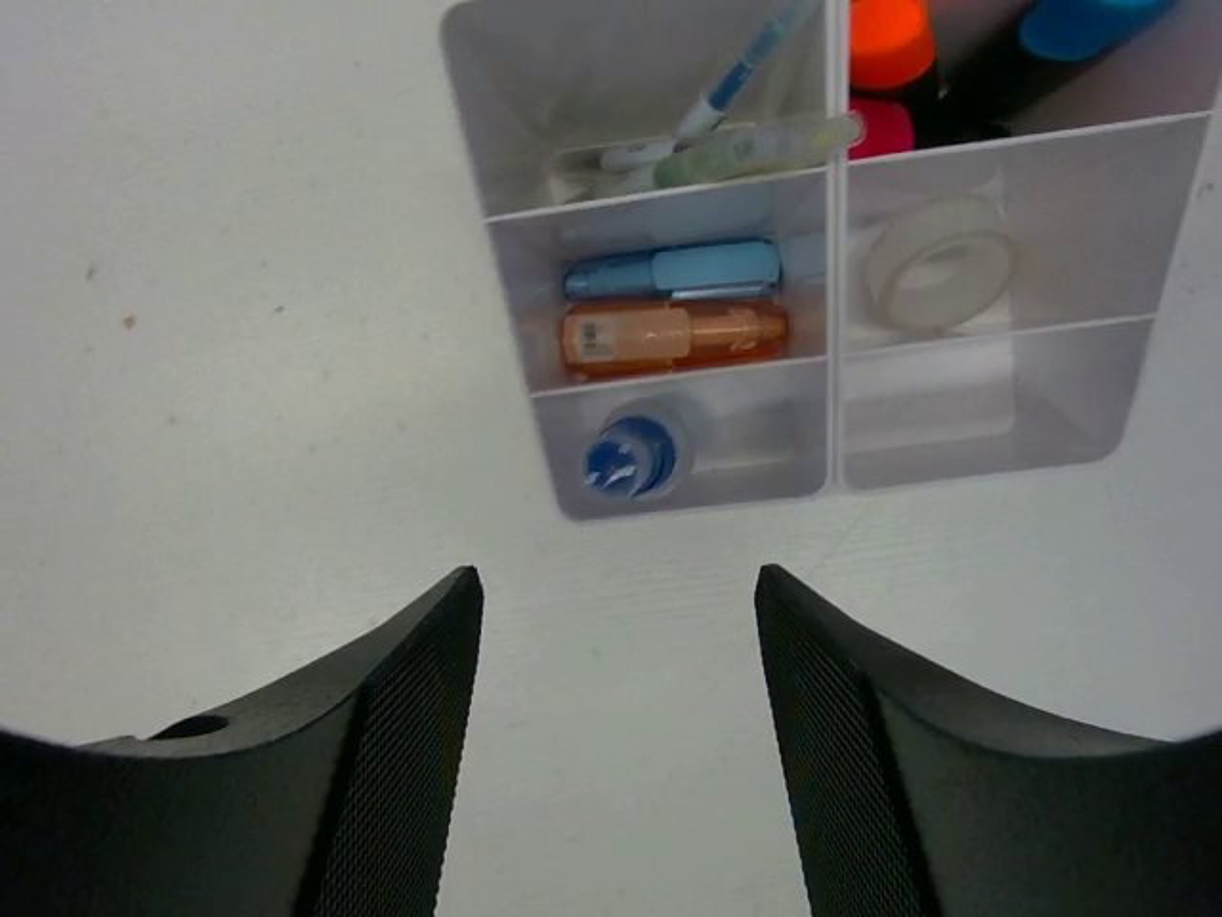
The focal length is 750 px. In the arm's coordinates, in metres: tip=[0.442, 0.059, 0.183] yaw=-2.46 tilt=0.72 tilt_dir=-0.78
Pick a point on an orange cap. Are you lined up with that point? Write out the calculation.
Orange cap: at (892, 48)
Spot straight below the gripper: (645, 487)
Gap right in the picture: about 0.064 m
Gap up in the picture: about 0.119 m
Picture right, in the arm's axes = (cos(yaw), sin(yaw)) = (cos(-2.46), sin(-2.46)) = (-0.777, -0.630)
Picture up, in the arm's axes = (-sin(yaw), cos(yaw)) = (0.630, -0.777)
Move = gap right * picture right + gap up * picture up = 0.064 * (-0.777, -0.630) + 0.119 * (0.630, -0.777) = (0.025, -0.133) m
Goal = tip + move = (0.442, 0.059) + (0.025, -0.133) = (0.467, -0.074) m
Distance to move = sqrt(0.025^2 + (-0.133)^2) = 0.135 m
Lined up (within 0.02 m)? 0.135 >= 0.02, so no
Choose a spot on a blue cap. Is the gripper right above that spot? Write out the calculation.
Blue cap: at (631, 463)
Spot straight below the gripper: (645, 487)
Gap right in the picture: about -0.004 m
Gap up in the picture: about 0.007 m
Picture right, in the arm's axes = (cos(yaw), sin(yaw)) = (cos(-2.46), sin(-2.46)) = (-0.777, -0.630)
Picture up, in the arm's axes = (-sin(yaw), cos(yaw)) = (0.630, -0.777)
Move = gap right * picture right + gap up * picture up = -0.004 * (-0.777, -0.630) + 0.007 * (0.630, -0.777) = (0.008, -0.003) m
Goal = tip + move = (0.442, 0.059) + (0.008, -0.003) = (0.450, 0.056) m
Distance to move = sqrt(0.008^2 + (-0.003)^2) = 0.009 m
Lined up (within 0.02 m)? 0.009 < 0.02, so yes
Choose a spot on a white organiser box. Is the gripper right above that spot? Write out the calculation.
White organiser box: at (871, 409)
Spot straight below the gripper: (645, 487)
Gap right in the picture: about 0.088 m
Gap up in the picture: about 0.016 m
Picture right, in the arm's axes = (cos(yaw), sin(yaw)) = (cos(-2.46), sin(-2.46)) = (-0.777, -0.630)
Picture up, in the arm's axes = (-sin(yaw), cos(yaw)) = (0.630, -0.777)
Move = gap right * picture right + gap up * picture up = 0.088 * (-0.777, -0.630) + 0.016 * (0.630, -0.777) = (-0.058, -0.068) m
Goal = tip + move = (0.442, 0.059) + (-0.058, -0.068) = (0.384, -0.009) m
Distance to move = sqrt((-0.058)^2 + (-0.068)^2) = 0.089 m
Lined up (within 0.02 m)? 0.089 >= 0.02, so no
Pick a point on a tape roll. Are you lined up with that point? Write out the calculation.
Tape roll: at (940, 266)
Spot straight below the gripper: (645, 487)
Gap right in the picture: about 0.103 m
Gap up in the picture: about 0.071 m
Picture right, in the arm's axes = (cos(yaw), sin(yaw)) = (cos(-2.46), sin(-2.46)) = (-0.777, -0.630)
Picture up, in the arm's axes = (-sin(yaw), cos(yaw)) = (0.630, -0.777)
Move = gap right * picture right + gap up * picture up = 0.103 * (-0.777, -0.630) + 0.071 * (0.630, -0.777) = (-0.035, -0.120) m
Goal = tip + move = (0.442, 0.059) + (-0.035, -0.120) = (0.407, -0.061) m
Distance to move = sqrt((-0.035)^2 + (-0.120)^2) = 0.125 m
Lined up (within 0.02 m)? 0.125 >= 0.02, so no
